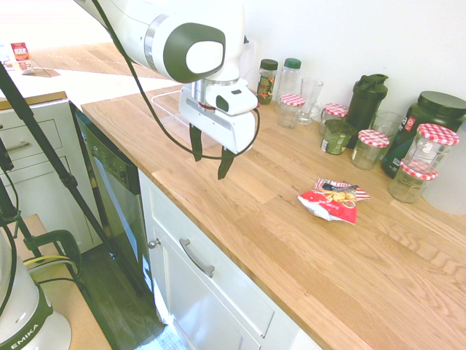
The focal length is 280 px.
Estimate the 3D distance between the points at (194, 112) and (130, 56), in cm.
16.8
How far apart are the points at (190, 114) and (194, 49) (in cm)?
21.8
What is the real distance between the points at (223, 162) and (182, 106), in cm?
15.5
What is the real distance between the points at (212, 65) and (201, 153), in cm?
26.7
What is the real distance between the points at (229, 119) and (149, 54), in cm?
16.7
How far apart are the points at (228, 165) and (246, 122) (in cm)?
12.9
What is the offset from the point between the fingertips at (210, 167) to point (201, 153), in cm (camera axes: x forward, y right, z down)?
1.6, -2.2, -3.3
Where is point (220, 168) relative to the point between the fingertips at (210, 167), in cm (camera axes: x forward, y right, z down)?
-4.7, 2.6, 0.4
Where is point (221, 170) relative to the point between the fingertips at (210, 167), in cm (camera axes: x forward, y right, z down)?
-4.9, 2.9, 0.8
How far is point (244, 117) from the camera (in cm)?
50.3
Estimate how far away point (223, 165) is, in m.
0.590
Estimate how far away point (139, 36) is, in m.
0.416
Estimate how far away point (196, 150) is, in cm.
65.0
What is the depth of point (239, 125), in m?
0.496
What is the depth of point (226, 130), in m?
0.533
